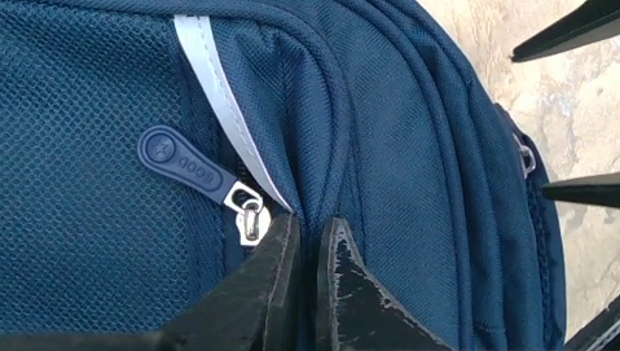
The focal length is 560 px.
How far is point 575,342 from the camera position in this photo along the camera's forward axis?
320mm

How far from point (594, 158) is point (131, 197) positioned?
0.266 m

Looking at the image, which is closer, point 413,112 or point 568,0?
point 413,112

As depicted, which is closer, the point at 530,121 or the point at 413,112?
the point at 413,112

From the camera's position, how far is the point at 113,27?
150mm

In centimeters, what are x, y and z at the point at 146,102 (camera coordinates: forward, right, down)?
(15.5, -4.5, -2.0)

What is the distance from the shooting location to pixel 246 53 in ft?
0.498

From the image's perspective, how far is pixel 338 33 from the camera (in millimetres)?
167

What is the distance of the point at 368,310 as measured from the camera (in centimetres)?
8.6

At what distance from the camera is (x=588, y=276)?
31.9 cm

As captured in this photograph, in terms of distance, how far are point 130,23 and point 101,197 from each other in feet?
0.156

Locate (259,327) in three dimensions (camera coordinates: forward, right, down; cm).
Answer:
(8.0, -0.7, 2.1)

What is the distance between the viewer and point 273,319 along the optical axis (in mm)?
85

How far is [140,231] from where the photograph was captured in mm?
158

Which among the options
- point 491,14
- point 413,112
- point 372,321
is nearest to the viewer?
point 372,321

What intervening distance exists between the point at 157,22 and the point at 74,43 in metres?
0.023

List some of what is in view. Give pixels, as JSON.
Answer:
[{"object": "mesh pocket", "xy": [7, 147]}]

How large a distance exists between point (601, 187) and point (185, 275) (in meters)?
0.135
